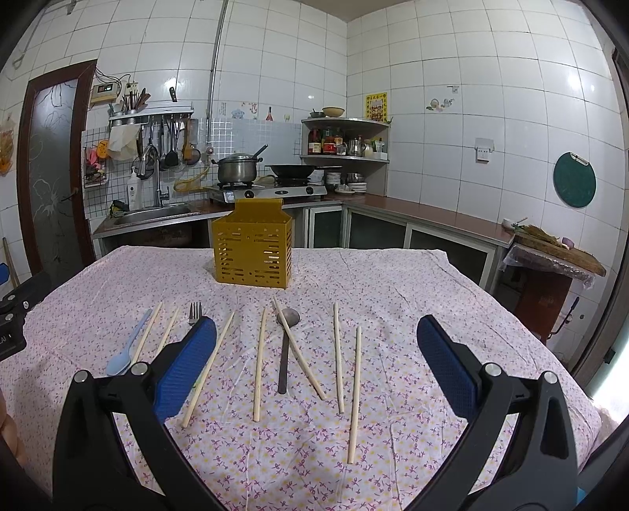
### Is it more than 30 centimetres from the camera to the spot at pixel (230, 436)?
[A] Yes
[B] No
B

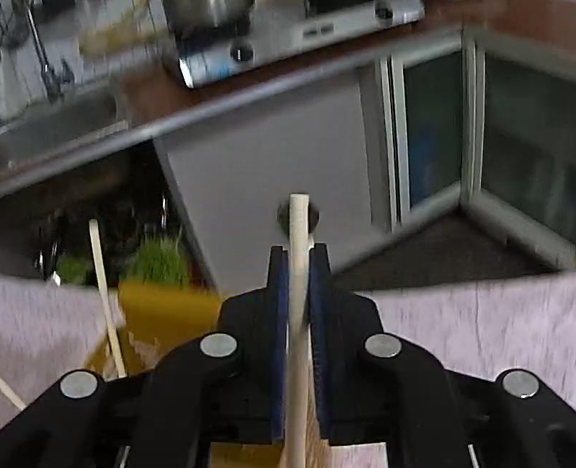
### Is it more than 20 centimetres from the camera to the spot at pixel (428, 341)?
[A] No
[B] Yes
B

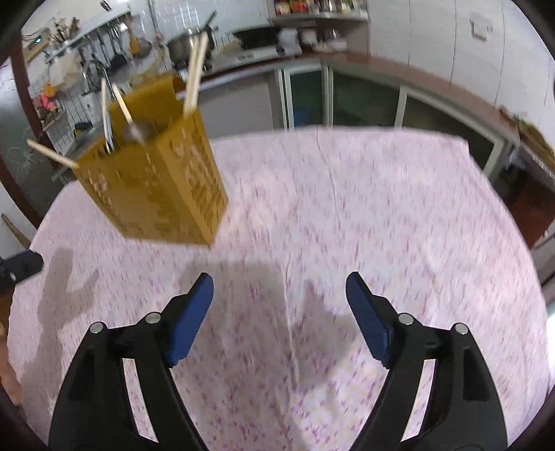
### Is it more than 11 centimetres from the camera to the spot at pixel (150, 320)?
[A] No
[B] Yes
A

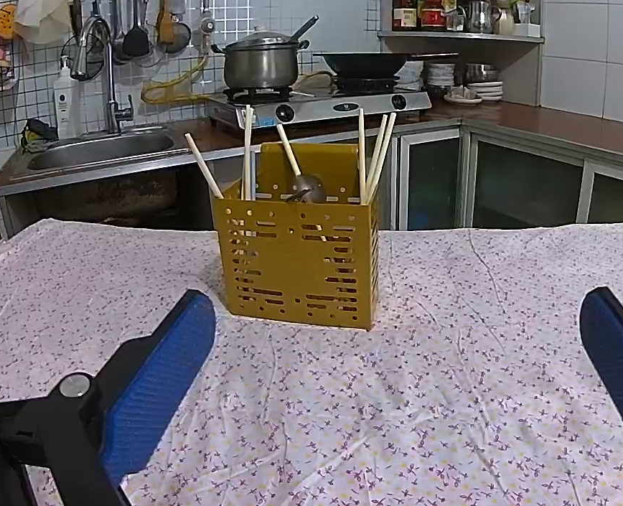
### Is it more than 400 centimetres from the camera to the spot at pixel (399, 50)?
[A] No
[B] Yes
A

